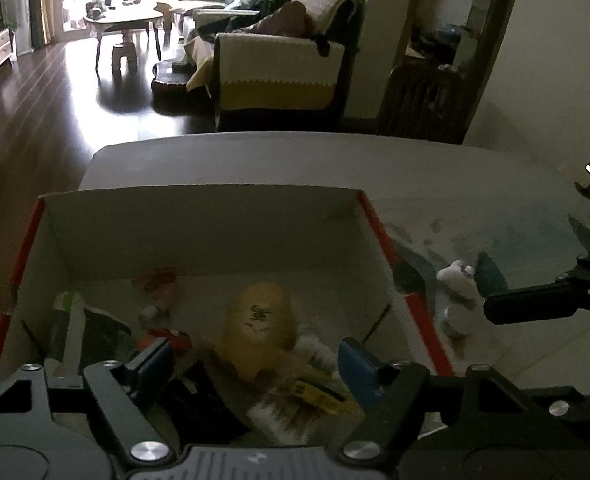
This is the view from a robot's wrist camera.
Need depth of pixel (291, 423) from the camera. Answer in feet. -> ~0.7 feet.
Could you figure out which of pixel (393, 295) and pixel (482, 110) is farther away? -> Pixel (482, 110).
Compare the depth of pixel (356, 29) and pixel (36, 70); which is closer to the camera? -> Pixel (356, 29).
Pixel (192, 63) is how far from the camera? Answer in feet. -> ~7.7 feet.
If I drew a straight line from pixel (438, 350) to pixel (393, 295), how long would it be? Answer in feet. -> ~0.2 feet.
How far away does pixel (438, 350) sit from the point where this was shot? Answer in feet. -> ~0.7 feet.
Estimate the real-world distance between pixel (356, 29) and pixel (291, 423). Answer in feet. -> ~7.2 feet.
